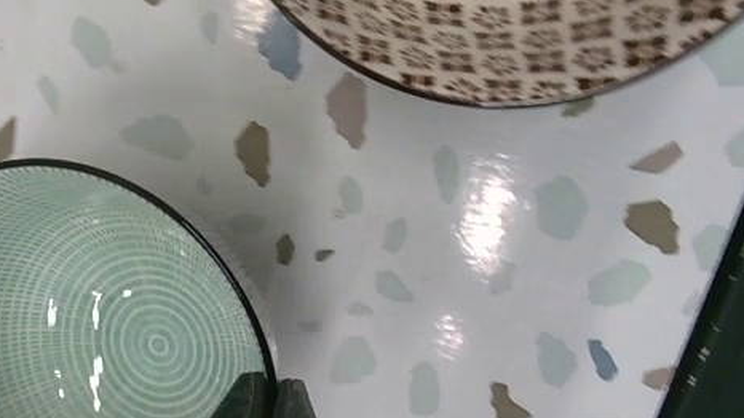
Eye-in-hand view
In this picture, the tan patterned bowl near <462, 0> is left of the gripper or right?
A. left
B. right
B. right
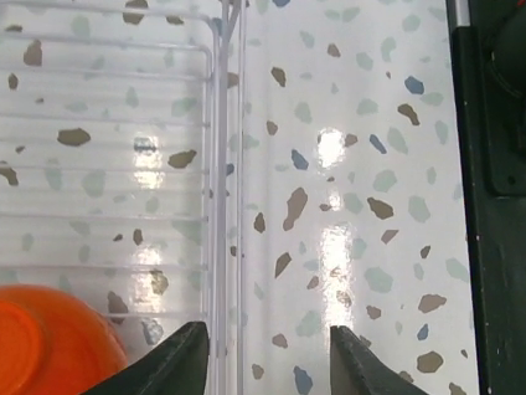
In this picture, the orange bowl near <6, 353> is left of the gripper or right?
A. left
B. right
A. left
